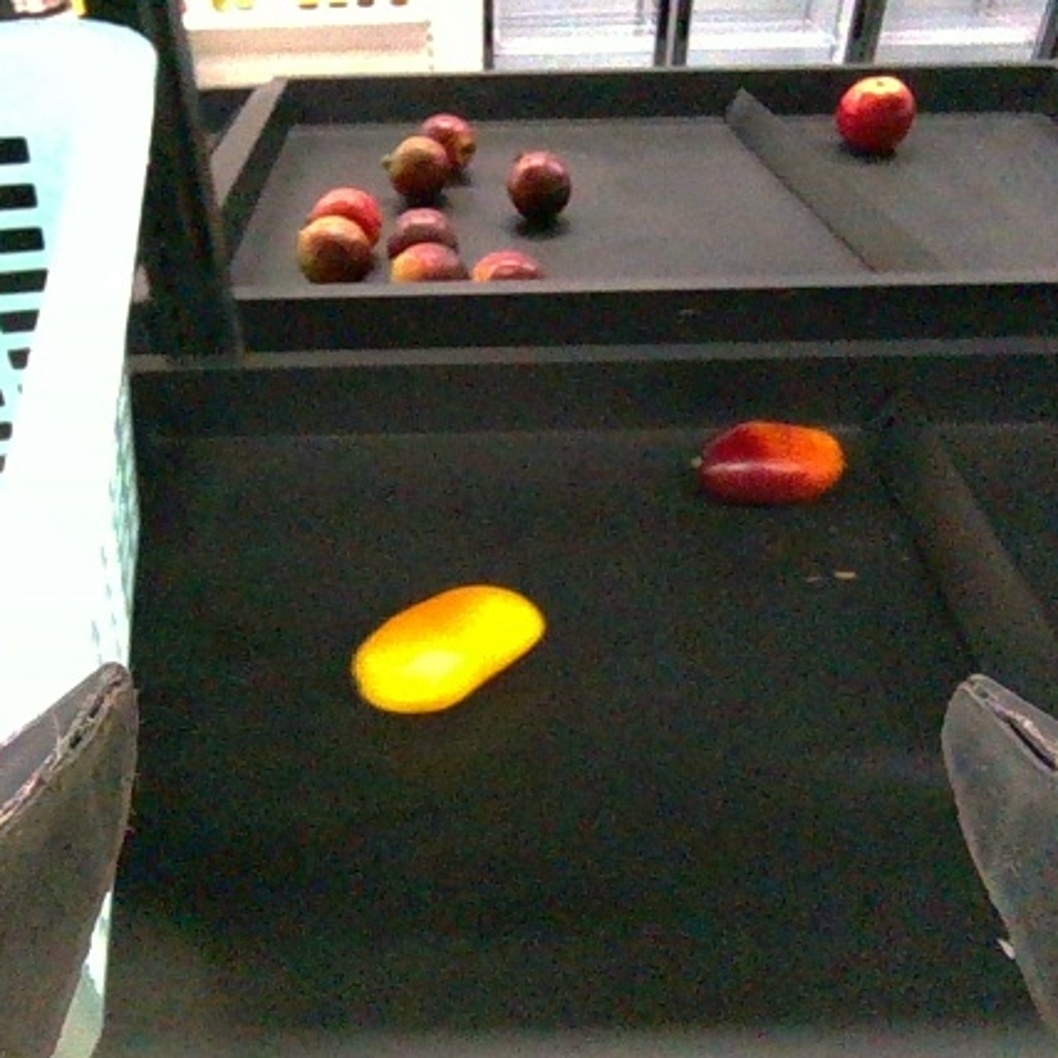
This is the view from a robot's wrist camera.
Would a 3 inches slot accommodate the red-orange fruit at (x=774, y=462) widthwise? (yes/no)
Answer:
yes
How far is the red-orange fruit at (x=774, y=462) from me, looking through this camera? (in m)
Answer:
about 0.726 metres
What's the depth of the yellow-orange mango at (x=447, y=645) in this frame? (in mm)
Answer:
about 574 millimetres
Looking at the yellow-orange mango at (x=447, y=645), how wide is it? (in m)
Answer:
about 0.061 metres
